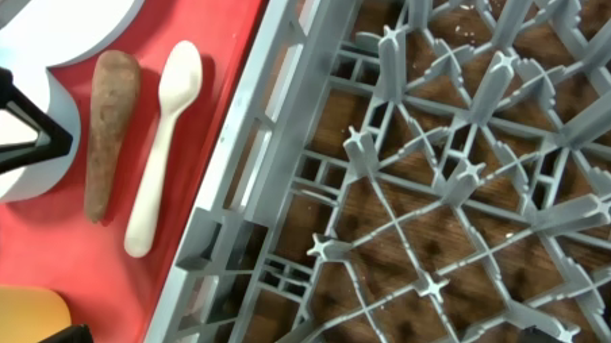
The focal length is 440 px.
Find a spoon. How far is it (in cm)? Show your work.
Location: (183, 68)
Edges: (137, 257), (190, 44)
Apparent size = √((190 − 137)² + (257 − 44)²) = 219 px
Physical size ≈ 15.9 cm
Depth = focal length × physical size ÷ apparent size = 440 × 15.9 ÷ 219 = 31.9 cm
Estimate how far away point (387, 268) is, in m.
0.277
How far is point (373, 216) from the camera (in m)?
0.280
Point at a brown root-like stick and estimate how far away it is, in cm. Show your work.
Location: (116, 68)
Edges: (96, 222), (121, 51)
Apparent size = √((121 − 96)² + (222 − 51)²) = 173 px
Physical size ≈ 12.5 cm
Depth = focal length × physical size ÷ apparent size = 440 × 12.5 ÷ 173 = 31.8 cm
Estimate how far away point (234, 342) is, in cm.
28.0
